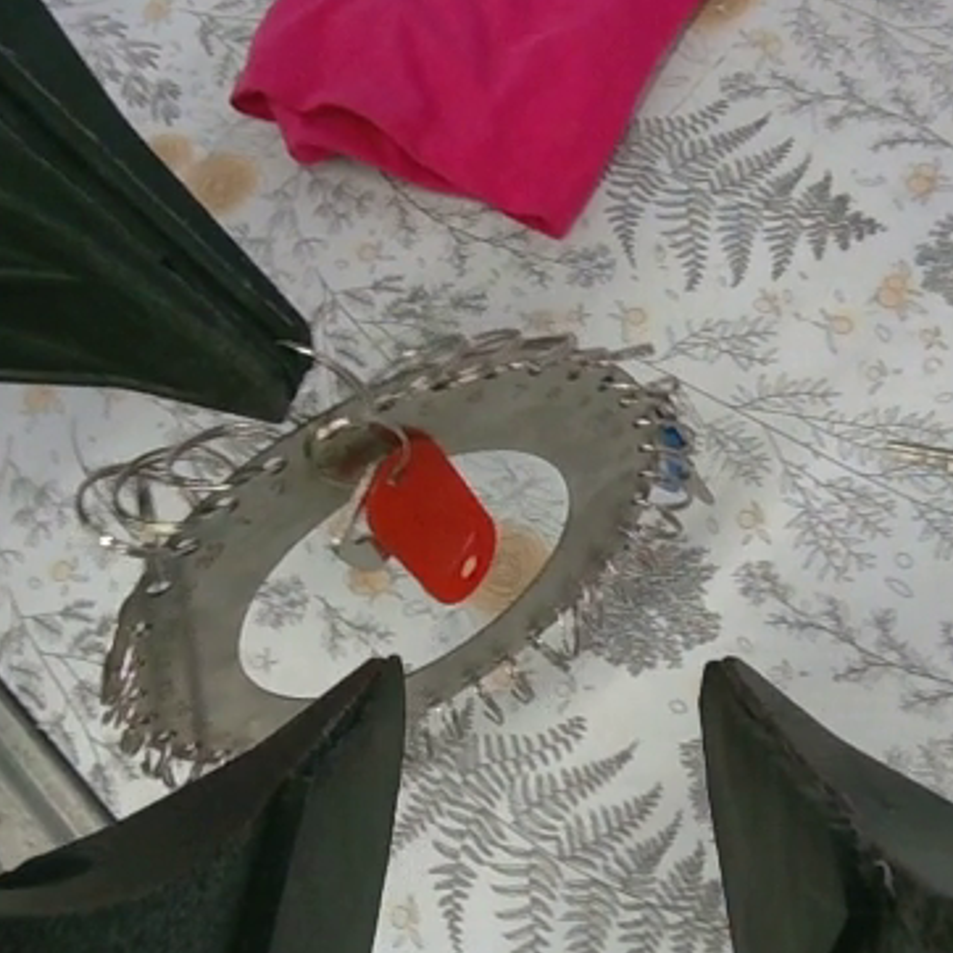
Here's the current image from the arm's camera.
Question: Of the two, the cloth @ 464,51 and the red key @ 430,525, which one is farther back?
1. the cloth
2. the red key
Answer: 1

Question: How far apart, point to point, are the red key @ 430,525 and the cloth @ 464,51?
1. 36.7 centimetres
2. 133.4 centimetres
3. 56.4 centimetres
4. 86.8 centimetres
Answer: 1

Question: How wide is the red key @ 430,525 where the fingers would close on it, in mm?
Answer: 19 millimetres

